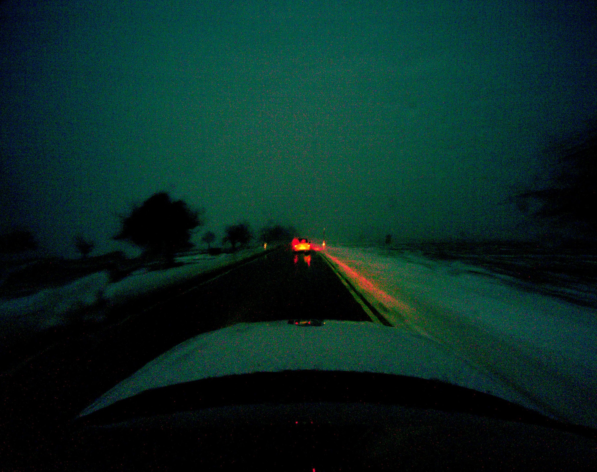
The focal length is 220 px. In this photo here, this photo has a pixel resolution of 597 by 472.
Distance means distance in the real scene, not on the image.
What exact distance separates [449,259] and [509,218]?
16.5ft

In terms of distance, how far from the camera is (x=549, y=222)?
27.9ft

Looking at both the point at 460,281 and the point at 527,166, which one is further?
the point at 527,166

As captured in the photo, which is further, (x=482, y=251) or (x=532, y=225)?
(x=482, y=251)

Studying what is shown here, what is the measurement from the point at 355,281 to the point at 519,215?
777 cm

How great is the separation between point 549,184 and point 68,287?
62.0ft

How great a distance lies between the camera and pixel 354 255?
55.7ft

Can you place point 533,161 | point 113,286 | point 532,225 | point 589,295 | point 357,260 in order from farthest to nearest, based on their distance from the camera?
point 357,260
point 532,225
point 533,161
point 113,286
point 589,295

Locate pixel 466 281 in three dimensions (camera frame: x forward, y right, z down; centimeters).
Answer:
(728, 534, 152)

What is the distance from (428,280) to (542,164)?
6429 millimetres

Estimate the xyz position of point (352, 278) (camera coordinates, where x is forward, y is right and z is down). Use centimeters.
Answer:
(800, 179, 155)

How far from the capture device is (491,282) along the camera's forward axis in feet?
23.1

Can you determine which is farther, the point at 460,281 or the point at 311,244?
the point at 311,244

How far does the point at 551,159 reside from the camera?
330 inches

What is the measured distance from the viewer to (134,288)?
22.4 feet

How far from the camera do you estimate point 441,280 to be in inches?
302

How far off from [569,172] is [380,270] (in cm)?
741

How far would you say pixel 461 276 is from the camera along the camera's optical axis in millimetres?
8166

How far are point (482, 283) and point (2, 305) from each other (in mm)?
14238

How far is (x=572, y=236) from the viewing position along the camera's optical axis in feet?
29.1

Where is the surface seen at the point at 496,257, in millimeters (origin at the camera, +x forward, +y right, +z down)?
(14232, 12327, 1442)

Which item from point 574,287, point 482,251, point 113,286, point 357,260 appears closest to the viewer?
point 574,287

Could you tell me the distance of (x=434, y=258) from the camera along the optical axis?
46.4 feet
